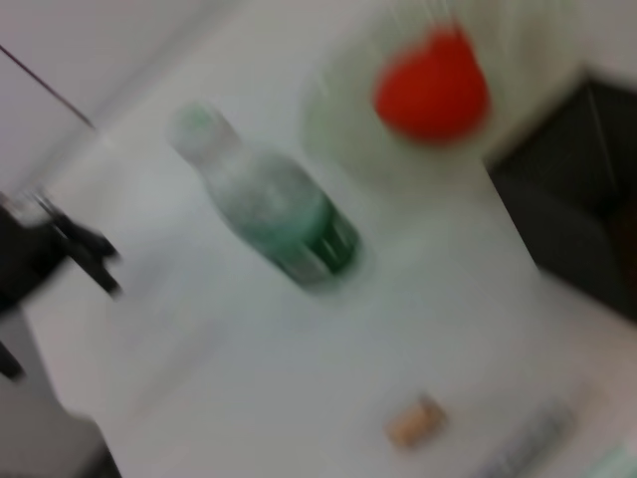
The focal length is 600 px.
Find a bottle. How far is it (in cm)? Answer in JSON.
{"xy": [266, 198], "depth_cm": 36.5}
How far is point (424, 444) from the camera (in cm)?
34.1
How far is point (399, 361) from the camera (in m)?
0.379
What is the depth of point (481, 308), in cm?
37.4
